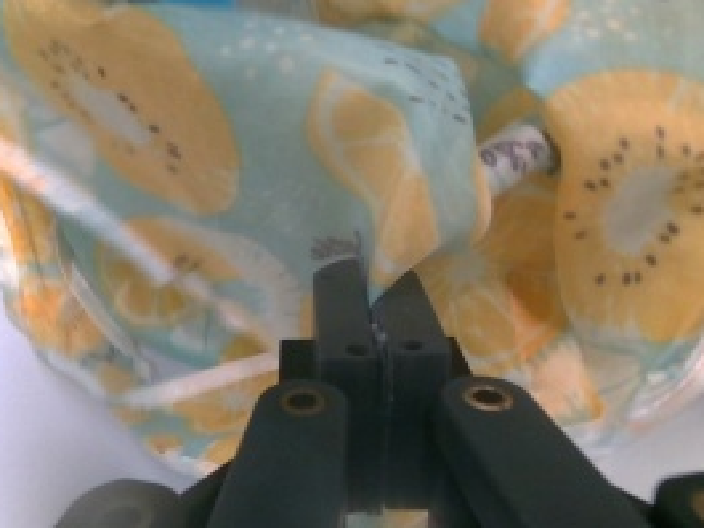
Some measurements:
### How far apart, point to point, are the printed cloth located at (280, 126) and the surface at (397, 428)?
0.057 meters

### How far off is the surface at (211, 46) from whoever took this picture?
0.092 meters

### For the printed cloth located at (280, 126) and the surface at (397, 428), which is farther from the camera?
the printed cloth located at (280, 126)

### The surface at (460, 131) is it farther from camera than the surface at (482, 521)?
yes

